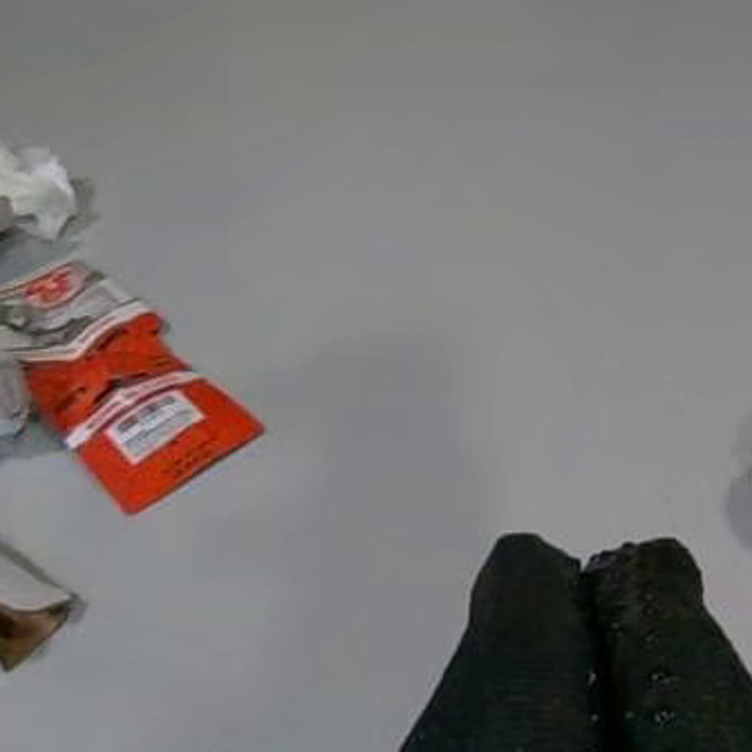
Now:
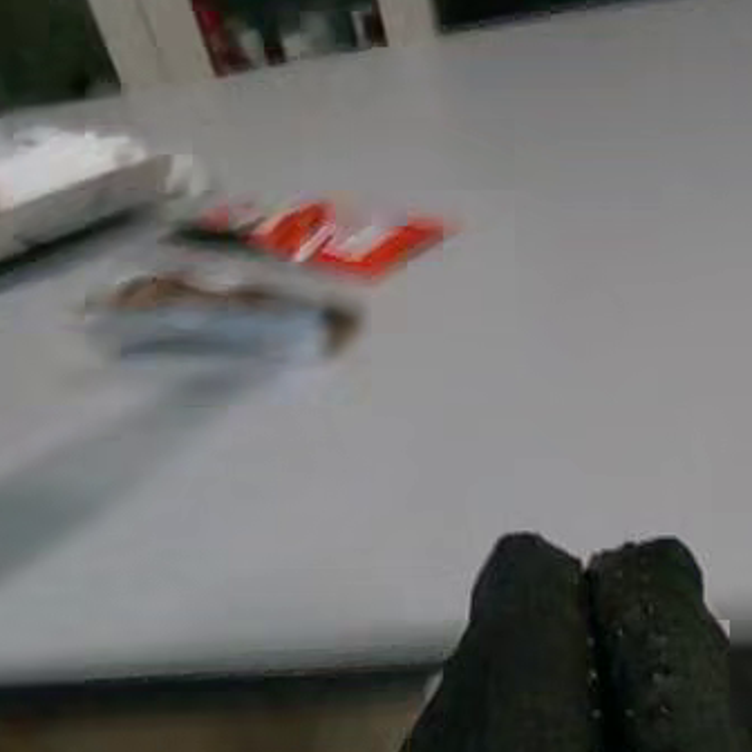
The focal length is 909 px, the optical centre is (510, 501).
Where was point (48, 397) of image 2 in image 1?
out of view
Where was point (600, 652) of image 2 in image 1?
on the gripper
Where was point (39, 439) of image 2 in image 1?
out of view
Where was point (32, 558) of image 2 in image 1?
out of view
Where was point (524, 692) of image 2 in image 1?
on the gripper
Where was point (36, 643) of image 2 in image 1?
out of view
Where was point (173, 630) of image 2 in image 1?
out of view
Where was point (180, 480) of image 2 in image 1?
out of view
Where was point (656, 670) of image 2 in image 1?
on the gripper
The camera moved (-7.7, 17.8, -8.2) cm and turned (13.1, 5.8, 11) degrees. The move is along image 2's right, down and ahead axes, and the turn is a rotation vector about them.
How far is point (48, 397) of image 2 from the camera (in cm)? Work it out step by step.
Match in image 1: out of view, so can't triangulate
Estimated depth ≈ 28.6 cm
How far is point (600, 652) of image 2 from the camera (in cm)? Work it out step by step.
Match in image 1: it moves with the camera, so can't triangulate
Estimated depth ≈ 7.9 cm
